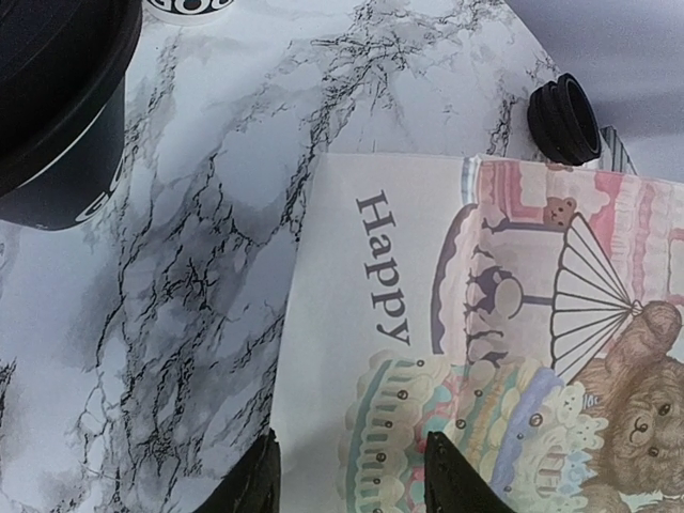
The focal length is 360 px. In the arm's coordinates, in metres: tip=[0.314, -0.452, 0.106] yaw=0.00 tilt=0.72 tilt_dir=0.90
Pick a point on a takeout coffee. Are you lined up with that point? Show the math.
Takeout coffee: at (67, 50)
Where the gripper would land if lowered straight down: (265, 386)
Offset right in the image ≈ -0.075 m
Offset up in the image ≈ 0.091 m
Image right, in the arm's axes = (cos(yaw), sin(yaw)) = (cos(0.00), sin(0.00)) = (1.000, 0.000)
Image up, in the arm's axes = (-sin(yaw), cos(yaw)) = (0.000, 1.000)
Move = offset right · image right + offset up · image up = -0.075 · (1.000, 0.000) + 0.091 · (0.000, 1.000) = (-0.075, 0.091) m
Goal = tip + move = (0.314, -0.452) + (-0.075, 0.091) = (0.239, -0.361) m
Distance to move = √((-0.075)² + 0.091²) = 0.118 m
Lined up (within 0.02 m)? 0.118 ≥ 0.02, so no
